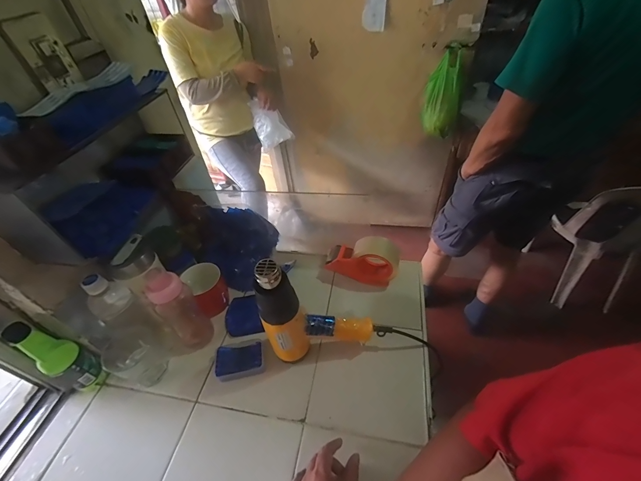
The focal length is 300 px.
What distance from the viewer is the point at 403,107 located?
5.113ft

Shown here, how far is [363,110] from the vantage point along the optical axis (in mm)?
1625

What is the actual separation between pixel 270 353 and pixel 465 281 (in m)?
1.646

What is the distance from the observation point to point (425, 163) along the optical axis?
1770mm

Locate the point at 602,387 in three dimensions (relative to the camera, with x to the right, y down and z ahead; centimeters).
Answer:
(20.8, 10.8, 22.0)

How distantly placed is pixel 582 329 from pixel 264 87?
2.115m

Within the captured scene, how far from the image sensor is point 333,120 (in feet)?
5.553

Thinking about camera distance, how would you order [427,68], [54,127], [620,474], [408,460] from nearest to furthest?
[620,474] < [54,127] < [408,460] < [427,68]

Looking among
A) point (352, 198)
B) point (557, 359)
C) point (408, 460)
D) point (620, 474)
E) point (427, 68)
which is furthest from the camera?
point (352, 198)

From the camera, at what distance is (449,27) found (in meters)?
1.256

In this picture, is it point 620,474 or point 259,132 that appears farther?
point 259,132

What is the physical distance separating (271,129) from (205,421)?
4.196 ft

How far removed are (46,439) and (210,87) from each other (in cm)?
122.8

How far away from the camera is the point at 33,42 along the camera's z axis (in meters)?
0.415

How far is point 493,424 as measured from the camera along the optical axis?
1.170 feet

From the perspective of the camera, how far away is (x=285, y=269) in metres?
0.715

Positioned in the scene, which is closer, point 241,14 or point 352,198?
point 241,14

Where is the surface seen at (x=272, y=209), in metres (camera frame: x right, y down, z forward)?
(-0.330, -0.216, 2.050)

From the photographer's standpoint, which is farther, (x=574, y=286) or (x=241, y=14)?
(x=574, y=286)

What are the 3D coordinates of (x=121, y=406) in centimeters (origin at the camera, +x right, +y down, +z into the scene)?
(-38.7, 32.3, 57.8)

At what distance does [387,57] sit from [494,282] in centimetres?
118.8

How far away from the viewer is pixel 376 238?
2.134 ft

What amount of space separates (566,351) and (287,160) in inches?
73.24
